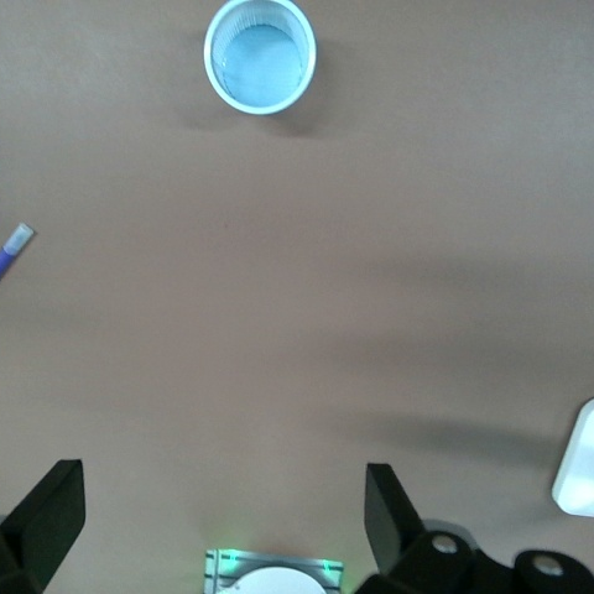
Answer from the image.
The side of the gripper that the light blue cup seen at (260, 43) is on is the right.
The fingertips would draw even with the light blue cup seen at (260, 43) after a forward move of 33.4cm.
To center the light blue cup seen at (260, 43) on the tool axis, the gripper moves 1.3cm to the right and 27.2cm up.
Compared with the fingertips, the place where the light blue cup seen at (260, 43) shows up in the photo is higher.
